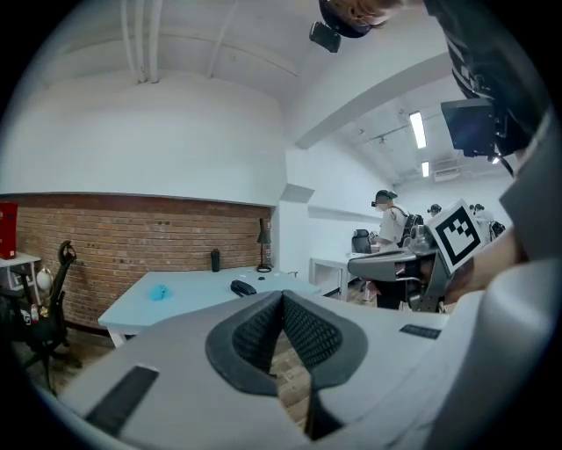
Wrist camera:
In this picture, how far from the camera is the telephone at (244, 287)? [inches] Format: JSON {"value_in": 28.6}
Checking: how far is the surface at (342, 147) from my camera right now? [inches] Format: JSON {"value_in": 96.6}
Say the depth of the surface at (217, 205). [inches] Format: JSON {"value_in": 48.7}
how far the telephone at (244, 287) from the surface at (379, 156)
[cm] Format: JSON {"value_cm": 443.2}
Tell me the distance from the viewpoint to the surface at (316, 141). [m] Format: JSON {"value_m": 1.344}
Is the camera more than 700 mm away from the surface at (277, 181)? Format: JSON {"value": true}
